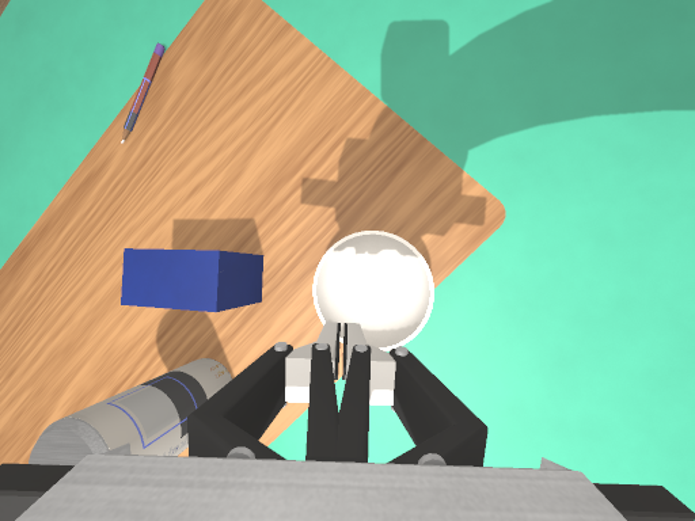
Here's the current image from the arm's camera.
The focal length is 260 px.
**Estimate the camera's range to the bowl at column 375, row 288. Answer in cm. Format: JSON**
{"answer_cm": 24}

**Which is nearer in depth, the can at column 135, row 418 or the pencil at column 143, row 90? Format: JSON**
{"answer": "can"}

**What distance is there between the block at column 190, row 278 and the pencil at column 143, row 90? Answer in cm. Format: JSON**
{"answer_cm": 26}

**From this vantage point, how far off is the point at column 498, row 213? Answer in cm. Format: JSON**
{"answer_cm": 22}

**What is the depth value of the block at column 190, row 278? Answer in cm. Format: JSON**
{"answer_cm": 21}

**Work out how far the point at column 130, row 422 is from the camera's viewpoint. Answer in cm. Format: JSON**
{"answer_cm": 17}

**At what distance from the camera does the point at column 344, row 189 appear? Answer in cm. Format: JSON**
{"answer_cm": 25}

